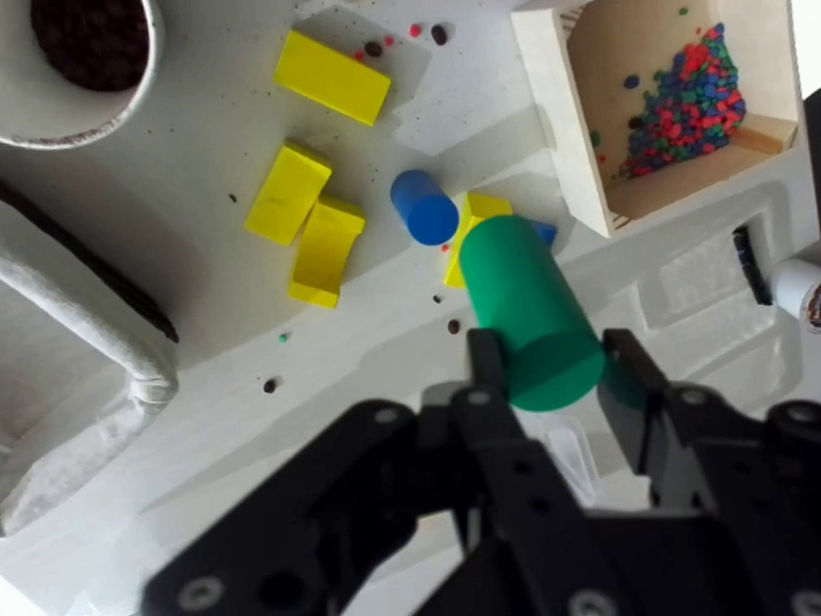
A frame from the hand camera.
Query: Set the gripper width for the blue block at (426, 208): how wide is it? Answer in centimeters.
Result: Best guess: 2.7 cm.
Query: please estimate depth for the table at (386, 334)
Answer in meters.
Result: Looks like 0.429 m.
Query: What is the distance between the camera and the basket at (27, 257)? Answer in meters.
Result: Close to 0.286 m.
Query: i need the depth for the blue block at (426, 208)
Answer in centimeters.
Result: It's 33.9 cm away.
